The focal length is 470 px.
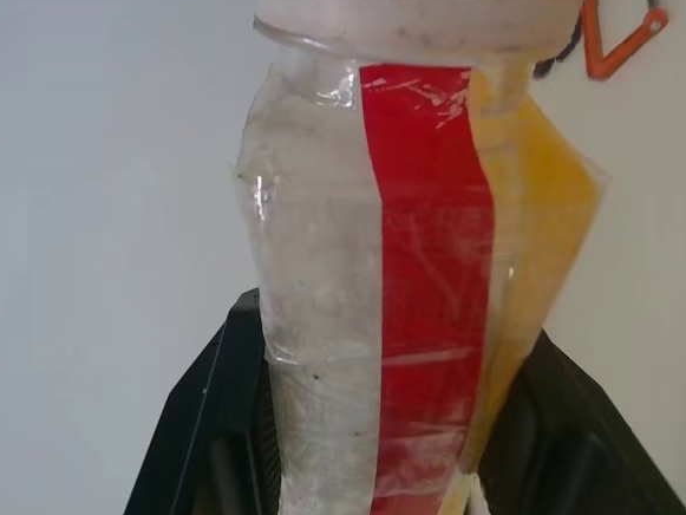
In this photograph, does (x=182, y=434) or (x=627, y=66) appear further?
(x=627, y=66)

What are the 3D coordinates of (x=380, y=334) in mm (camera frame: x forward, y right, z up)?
(62, 5, -10)

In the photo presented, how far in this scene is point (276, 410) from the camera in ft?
0.230

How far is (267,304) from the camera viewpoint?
2.51 inches

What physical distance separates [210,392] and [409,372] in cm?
2.7

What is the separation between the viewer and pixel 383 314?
61mm

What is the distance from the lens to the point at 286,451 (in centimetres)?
7.4

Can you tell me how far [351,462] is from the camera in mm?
72

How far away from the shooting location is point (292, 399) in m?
0.068

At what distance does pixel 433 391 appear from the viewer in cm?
6.5

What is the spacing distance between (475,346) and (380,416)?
0.017 m

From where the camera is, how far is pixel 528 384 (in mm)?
62

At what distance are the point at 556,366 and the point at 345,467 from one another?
3.5 centimetres

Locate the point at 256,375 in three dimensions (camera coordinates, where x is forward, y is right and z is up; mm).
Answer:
(64, -12, -16)

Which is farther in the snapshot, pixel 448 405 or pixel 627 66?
pixel 627 66

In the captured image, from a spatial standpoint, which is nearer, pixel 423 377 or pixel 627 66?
pixel 423 377

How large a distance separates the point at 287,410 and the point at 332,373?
11 mm

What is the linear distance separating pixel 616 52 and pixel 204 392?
0.438 m

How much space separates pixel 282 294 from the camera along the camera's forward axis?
62 mm

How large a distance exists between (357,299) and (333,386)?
1.4 cm

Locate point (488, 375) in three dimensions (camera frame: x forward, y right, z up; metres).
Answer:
(0.064, 0.020, -0.016)
